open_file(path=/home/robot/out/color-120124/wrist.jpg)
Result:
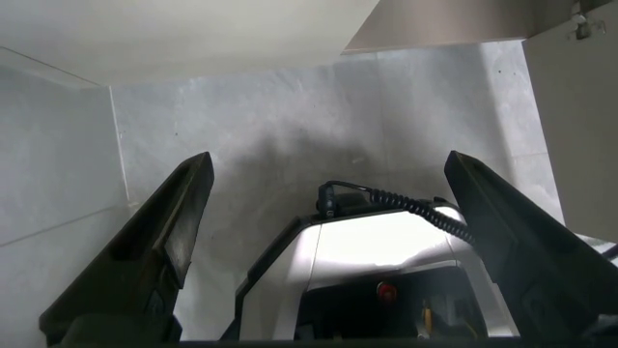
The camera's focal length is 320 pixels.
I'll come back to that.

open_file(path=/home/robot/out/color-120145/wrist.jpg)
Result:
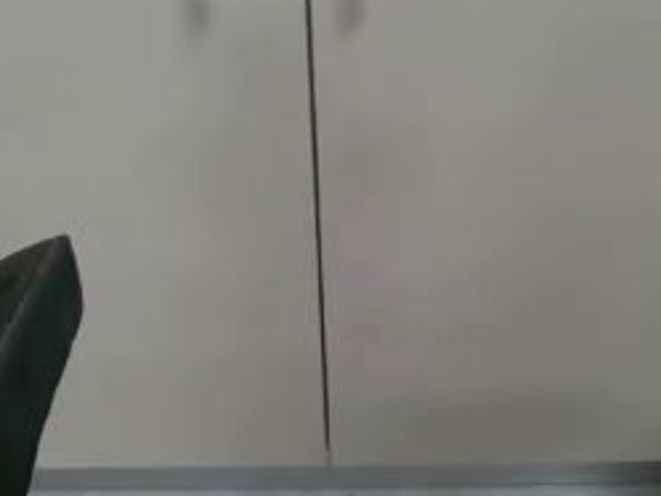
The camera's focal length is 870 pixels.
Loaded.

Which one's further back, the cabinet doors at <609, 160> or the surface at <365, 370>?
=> surface at <365, 370>
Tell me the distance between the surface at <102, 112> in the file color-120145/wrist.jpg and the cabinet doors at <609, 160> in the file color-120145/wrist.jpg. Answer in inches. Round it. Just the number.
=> 12
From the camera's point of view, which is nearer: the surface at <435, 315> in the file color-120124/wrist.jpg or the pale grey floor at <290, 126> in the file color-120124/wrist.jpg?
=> surface at <435, 315> in the file color-120124/wrist.jpg
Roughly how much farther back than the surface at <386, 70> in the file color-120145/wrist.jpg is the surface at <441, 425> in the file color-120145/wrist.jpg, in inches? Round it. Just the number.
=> 9
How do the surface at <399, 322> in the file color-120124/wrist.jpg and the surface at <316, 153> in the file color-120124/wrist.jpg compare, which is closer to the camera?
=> surface at <399, 322> in the file color-120124/wrist.jpg
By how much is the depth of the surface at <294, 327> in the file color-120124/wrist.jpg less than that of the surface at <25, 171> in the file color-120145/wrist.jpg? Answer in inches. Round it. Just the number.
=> 3
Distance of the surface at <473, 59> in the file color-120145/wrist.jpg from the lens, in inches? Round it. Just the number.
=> 19
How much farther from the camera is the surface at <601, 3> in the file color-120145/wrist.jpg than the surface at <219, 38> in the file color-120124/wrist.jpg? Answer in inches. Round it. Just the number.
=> 4
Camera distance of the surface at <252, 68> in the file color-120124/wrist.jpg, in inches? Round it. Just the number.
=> 20
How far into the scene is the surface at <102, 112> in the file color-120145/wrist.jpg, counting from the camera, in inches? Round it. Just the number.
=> 20
